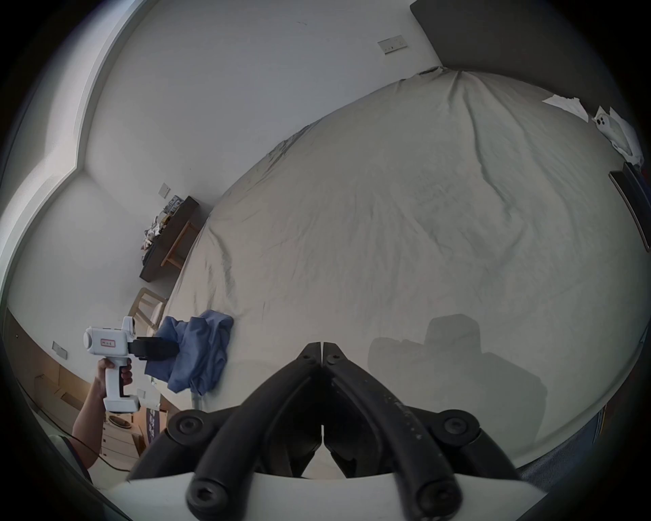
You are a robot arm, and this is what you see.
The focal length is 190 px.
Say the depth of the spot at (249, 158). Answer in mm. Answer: 1254
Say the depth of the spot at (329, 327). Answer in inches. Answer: 9.0
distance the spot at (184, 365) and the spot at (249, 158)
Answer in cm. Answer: 142.0
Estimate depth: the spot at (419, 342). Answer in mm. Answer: 163
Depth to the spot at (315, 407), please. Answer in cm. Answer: 7.6
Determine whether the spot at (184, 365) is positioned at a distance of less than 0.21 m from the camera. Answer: No
